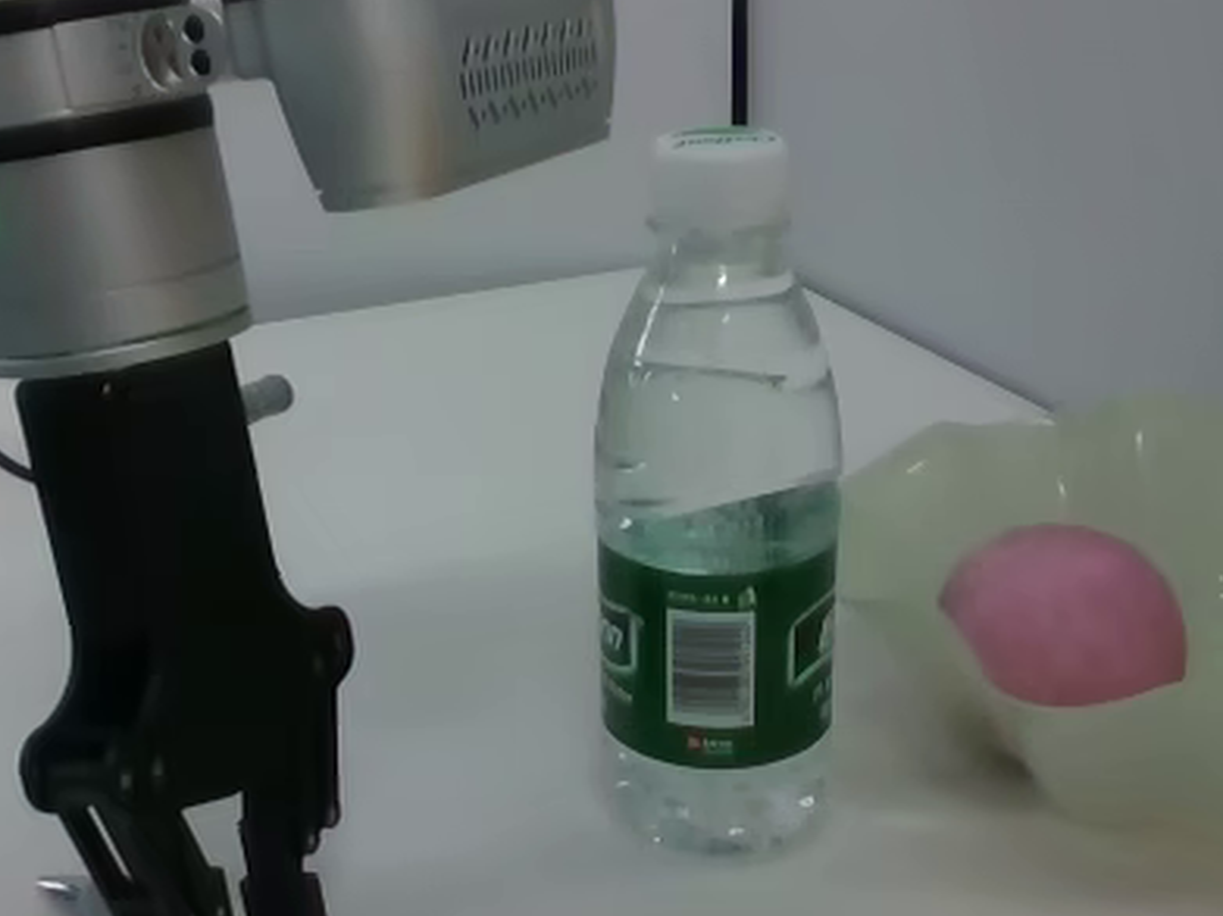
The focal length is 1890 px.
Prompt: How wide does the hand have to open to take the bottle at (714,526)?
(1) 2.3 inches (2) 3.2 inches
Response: 1

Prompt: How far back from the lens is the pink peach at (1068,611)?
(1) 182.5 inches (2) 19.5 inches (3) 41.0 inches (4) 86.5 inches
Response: 2

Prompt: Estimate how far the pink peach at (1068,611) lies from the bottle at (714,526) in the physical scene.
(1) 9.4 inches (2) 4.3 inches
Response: 2

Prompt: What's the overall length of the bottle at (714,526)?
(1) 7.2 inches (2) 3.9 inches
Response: 1

